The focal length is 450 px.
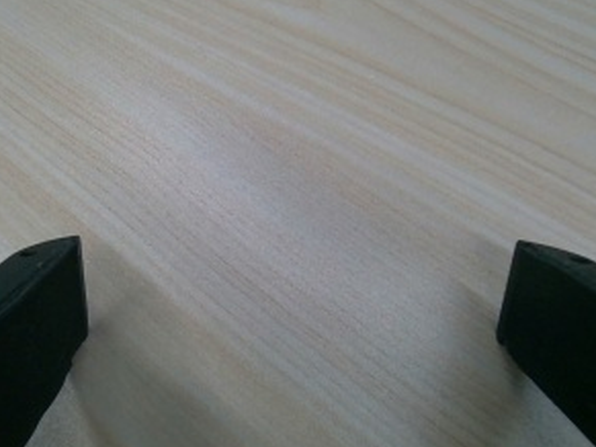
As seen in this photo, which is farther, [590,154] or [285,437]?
[590,154]

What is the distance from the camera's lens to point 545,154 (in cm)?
12.9

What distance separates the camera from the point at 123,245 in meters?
0.106

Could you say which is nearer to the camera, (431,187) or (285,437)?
(285,437)

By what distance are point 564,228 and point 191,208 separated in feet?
0.308

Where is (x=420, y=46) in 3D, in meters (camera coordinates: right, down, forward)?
(0.038, -0.056, 0.145)

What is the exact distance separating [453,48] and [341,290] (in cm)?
9.0

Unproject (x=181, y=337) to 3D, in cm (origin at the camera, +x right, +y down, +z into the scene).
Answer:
(-2.6, 2.6, 9.8)

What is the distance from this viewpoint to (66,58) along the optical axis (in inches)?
5.18

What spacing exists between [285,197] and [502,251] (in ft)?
0.179

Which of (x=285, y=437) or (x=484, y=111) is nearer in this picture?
(x=285, y=437)

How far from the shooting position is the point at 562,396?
0.078m

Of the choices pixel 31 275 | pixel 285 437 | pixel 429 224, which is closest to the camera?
pixel 31 275

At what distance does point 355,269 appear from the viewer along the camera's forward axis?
0.109 metres

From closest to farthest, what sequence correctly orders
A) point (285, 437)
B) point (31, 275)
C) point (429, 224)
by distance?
point (31, 275) → point (285, 437) → point (429, 224)

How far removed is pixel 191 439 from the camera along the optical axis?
0.089 m

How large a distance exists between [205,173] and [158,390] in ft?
0.181

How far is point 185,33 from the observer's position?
0.140 metres

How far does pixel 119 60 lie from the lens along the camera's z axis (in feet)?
0.436

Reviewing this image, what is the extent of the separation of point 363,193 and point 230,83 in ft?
0.172

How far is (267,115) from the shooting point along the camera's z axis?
0.127 meters

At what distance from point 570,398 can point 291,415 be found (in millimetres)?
49

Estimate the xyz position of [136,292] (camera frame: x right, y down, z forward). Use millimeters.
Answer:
(-38, 16, 101)
